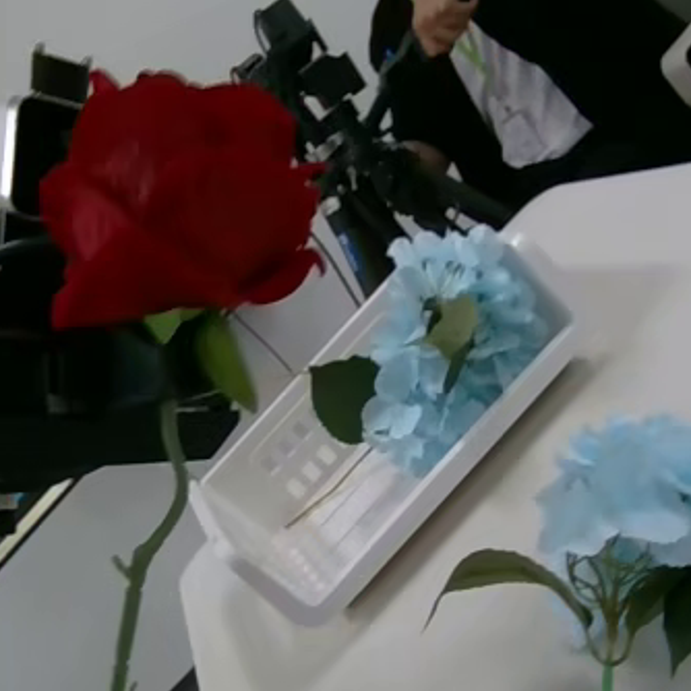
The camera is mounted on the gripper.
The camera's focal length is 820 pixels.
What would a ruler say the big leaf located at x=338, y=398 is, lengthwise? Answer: 7.6 cm
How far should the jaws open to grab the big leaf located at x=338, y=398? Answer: 5.0 cm
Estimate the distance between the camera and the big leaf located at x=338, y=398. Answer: 73.2 cm
